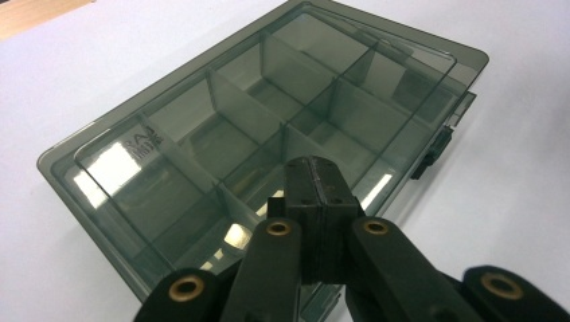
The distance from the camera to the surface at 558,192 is 190 mm.
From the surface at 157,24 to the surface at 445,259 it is 287 mm.
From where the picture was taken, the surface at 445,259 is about 165 mm away.
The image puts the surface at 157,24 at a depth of 258 mm.
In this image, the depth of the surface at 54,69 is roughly 226 mm.
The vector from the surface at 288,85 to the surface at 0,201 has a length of 192 mm.
